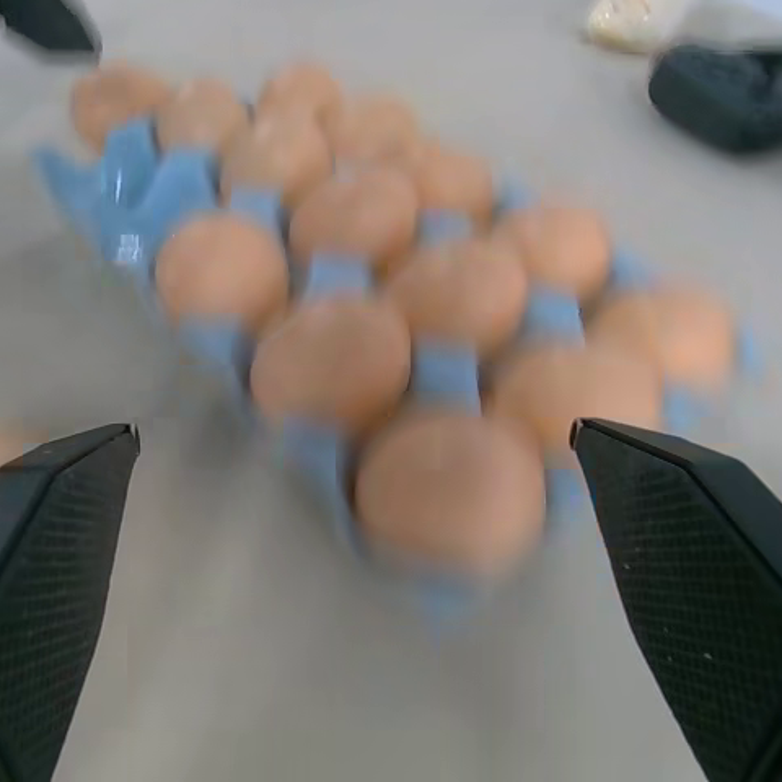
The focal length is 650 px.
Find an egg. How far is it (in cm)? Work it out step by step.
Location: (450, 487)
Opposite edges: (356, 482), (544, 503)
Apparent size = √((544 − 356)² + (503 − 482)²) = 189 px
Actual size ≈ 4.4 cm
Depth = focal length × actual size / apparent size = 650 × 4.4 / 189 = 15.1 cm
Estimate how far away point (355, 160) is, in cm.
23.6
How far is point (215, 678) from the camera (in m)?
0.14
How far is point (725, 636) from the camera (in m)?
0.07
